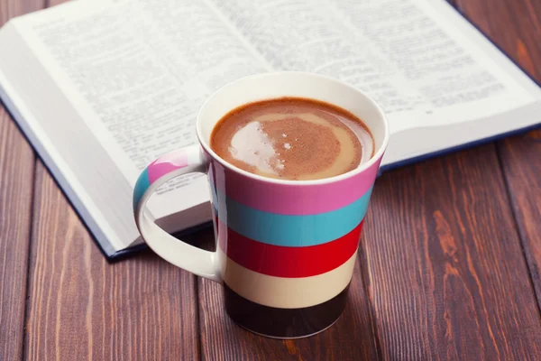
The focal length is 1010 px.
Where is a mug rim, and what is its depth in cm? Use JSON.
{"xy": [295, 181], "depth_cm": 44.3}
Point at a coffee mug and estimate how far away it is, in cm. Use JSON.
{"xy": [272, 217], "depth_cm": 46.0}
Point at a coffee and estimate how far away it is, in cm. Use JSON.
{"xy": [293, 139], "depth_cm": 49.4}
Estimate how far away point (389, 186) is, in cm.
61.1
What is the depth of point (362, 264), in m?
0.566
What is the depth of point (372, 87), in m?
0.650
